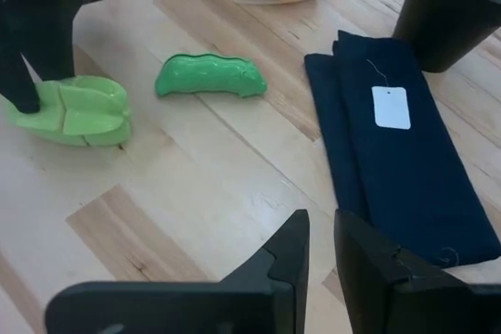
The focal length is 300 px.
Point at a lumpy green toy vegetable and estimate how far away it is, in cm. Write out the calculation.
Position in the image: (81, 119)
Endpoints: (69, 79), (69, 144)
Size in pixels = 144 - 79 = 65 px
True size: about 4.5 cm
Distance from the camera = focal length * true size / size in pixels = 300 * 4.5 / 65 = 20.8 cm
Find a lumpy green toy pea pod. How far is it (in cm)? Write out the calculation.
Position in the image: (209, 72)
Endpoints: (159, 74), (262, 76)
Size in pixels = sqrt((262 - 159)^2 + (76 - 74)^2) = 103 px
True size: about 8.5 cm
Distance from the camera = focal length * true size / size in pixels = 300 * 8.5 / 103 = 24.8 cm
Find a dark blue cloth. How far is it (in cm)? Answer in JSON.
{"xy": [402, 185], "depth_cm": 25.8}
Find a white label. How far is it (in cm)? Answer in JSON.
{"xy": [390, 96], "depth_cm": 30.6}
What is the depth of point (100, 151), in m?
0.223
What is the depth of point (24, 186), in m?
0.201
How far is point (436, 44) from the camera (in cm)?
32.0
